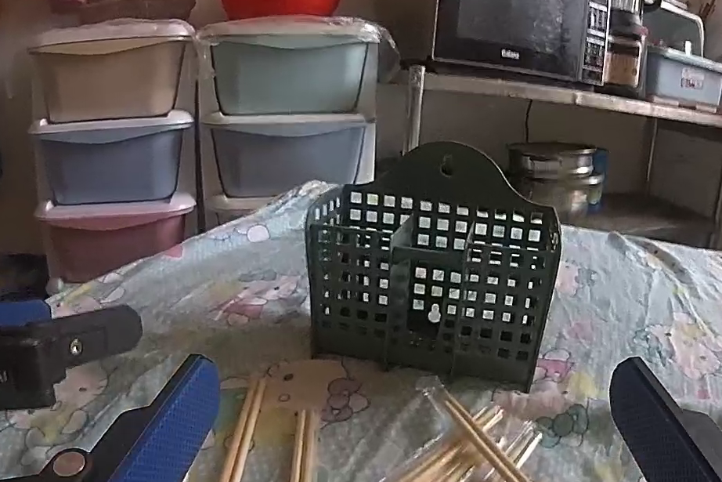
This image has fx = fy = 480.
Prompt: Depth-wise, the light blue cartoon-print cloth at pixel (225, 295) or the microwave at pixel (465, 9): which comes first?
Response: the light blue cartoon-print cloth

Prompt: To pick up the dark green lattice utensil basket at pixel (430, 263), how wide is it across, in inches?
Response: 7in

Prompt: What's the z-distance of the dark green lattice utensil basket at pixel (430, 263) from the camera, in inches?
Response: 13in

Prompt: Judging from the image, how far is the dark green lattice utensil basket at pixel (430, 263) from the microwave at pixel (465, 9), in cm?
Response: 74cm

